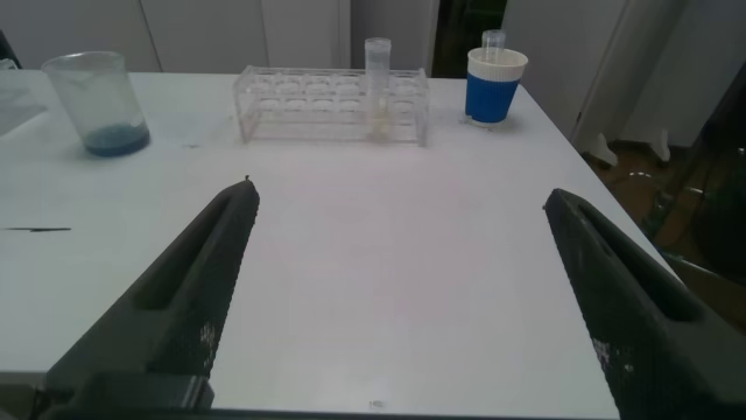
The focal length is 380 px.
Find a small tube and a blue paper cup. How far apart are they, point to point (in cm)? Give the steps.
Small tube: at (493, 36), depth: about 51.6 cm
Blue paper cup: at (493, 77), depth: about 48.7 cm
Offset in the image plane: about 6.7 cm
Depth offset = 51.6 - 48.7 = 2.9 cm
Distance = sqrt(offset in the image plane^2 + depth offset^2) = sqrt(6.7^2 + 2.9^2) = 7.3 cm
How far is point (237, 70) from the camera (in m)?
1.400
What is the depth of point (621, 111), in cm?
174.5
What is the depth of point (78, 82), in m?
0.396
